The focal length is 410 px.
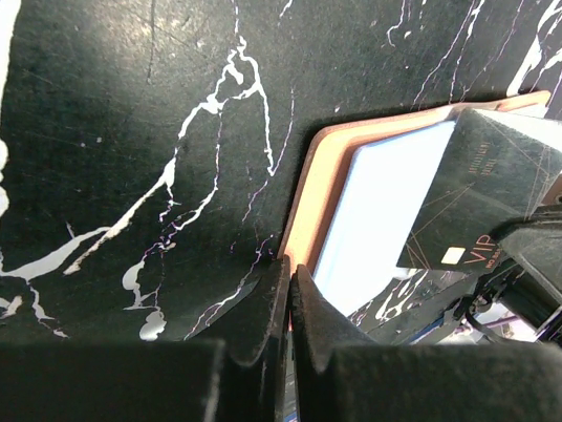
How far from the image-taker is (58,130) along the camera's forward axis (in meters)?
0.076

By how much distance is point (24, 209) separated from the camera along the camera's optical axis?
8.1 cm

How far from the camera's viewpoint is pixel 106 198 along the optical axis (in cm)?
9.1

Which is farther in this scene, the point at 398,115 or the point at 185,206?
the point at 398,115

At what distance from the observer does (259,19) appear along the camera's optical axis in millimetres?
87

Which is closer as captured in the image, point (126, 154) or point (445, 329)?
point (126, 154)

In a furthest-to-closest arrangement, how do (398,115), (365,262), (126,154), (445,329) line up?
(445,329) → (365,262) → (398,115) → (126,154)

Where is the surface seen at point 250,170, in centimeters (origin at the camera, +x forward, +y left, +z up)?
(11.2, 0.8, 1.1)

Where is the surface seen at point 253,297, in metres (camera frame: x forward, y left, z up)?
(0.105, 0.007, -0.022)

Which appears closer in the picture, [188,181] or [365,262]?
[188,181]

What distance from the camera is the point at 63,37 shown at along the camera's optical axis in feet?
0.222

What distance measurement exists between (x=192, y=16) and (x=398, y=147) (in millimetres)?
82

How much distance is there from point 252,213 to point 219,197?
1.6 cm

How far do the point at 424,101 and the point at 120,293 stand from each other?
11.6cm

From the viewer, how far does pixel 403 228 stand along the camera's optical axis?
17.8 cm

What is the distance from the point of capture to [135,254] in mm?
106

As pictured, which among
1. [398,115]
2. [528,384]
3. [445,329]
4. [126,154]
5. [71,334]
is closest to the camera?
[528,384]

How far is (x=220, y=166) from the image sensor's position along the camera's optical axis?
0.105 m

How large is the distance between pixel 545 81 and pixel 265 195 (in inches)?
6.60

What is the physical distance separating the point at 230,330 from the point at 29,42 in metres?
0.061

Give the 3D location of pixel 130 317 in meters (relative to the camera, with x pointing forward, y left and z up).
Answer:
(0.120, 0.044, -0.031)

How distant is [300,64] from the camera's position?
0.101 meters
